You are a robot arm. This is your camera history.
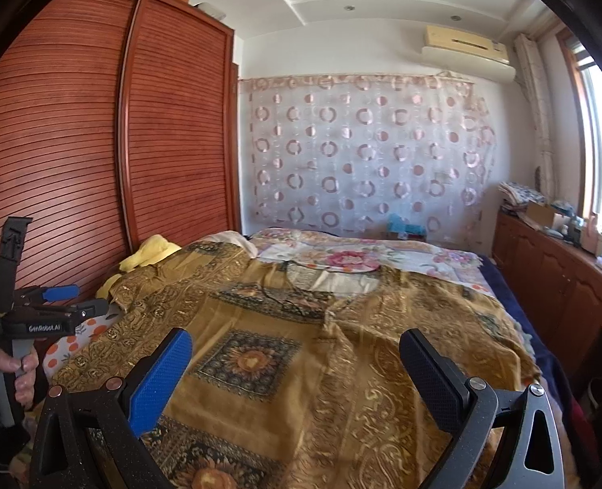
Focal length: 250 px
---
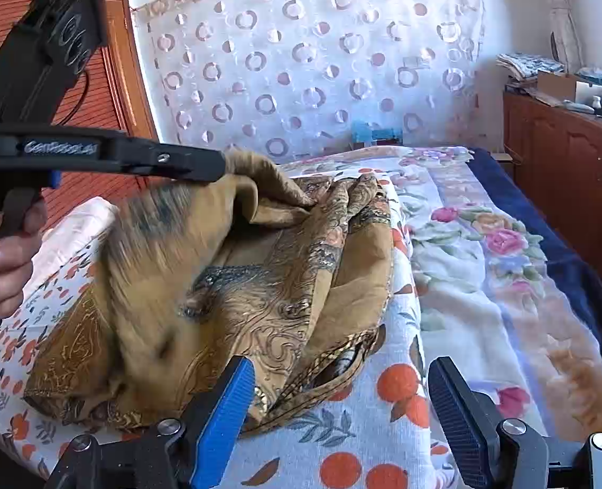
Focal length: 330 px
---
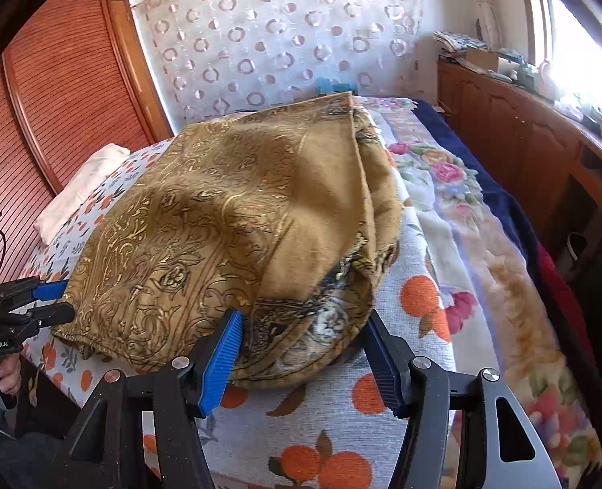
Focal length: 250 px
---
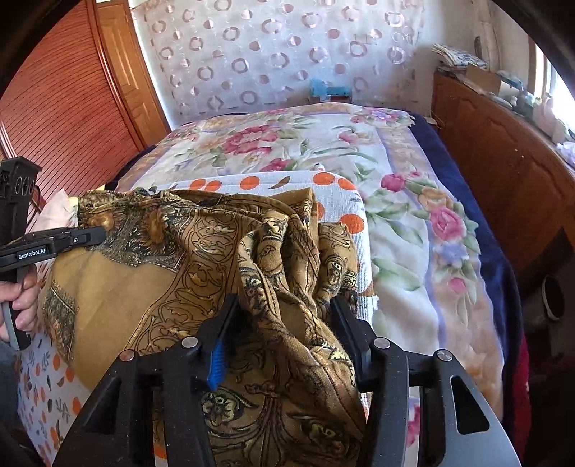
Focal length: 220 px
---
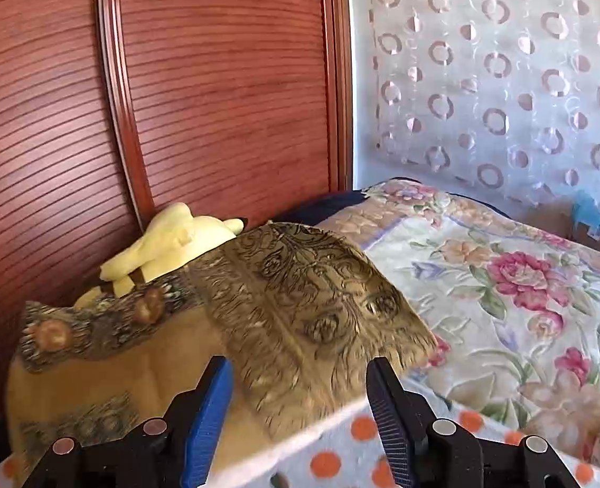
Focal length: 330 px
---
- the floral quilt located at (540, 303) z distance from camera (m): 0.6
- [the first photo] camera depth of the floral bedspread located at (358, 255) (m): 1.3
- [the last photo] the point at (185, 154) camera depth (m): 0.7
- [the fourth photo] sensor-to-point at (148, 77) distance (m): 1.4
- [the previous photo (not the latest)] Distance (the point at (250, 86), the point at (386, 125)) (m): 1.3
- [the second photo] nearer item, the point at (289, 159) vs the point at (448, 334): point at (448, 334)
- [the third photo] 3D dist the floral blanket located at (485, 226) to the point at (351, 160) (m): 0.5
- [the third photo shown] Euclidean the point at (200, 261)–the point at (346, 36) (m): 2.1
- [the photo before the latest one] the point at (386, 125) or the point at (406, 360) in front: point at (406, 360)
